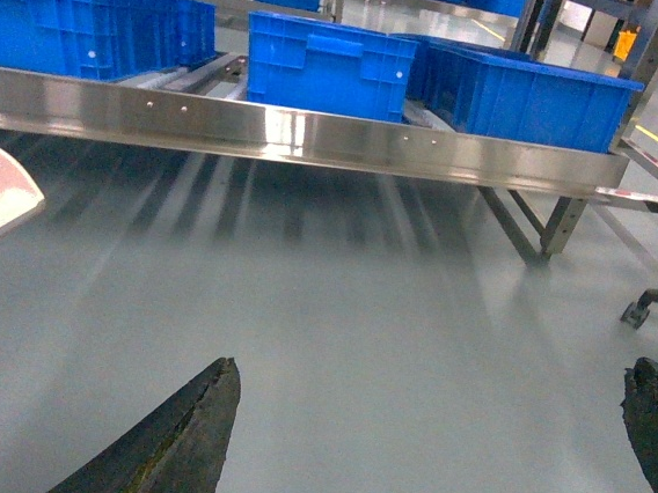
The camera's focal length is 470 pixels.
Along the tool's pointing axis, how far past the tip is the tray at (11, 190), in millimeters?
189mm

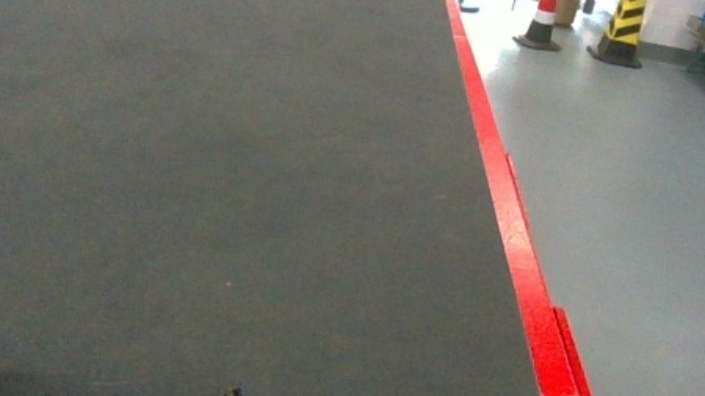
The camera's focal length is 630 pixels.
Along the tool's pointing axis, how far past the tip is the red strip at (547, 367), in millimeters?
266mm

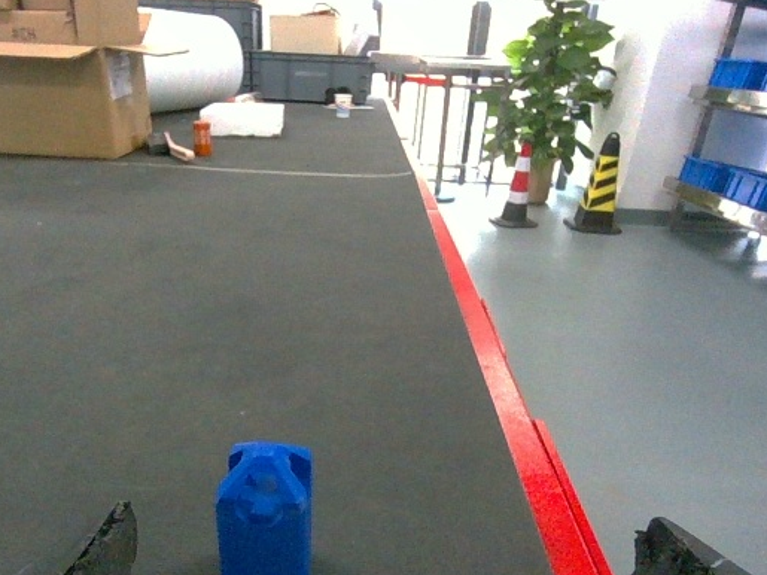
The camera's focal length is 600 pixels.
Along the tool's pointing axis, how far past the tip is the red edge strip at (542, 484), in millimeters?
263mm

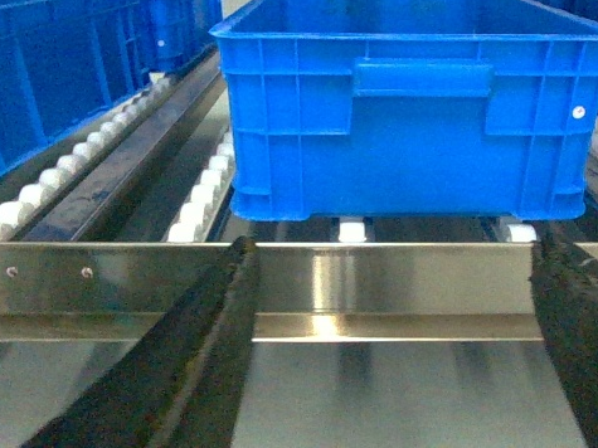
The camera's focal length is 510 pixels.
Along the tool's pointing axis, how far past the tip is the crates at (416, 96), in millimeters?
275mm

